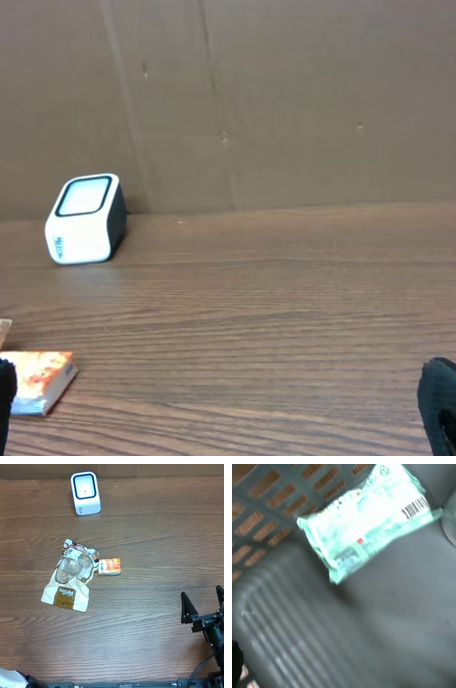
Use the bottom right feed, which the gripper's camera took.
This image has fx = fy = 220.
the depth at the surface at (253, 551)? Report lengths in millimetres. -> 225
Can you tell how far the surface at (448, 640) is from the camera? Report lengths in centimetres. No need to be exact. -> 22
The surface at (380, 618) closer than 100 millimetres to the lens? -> nope
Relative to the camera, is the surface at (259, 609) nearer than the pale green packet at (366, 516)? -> nope
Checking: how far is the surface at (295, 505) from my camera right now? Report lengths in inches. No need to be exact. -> 8
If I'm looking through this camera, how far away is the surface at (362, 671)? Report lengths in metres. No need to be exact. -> 0.24
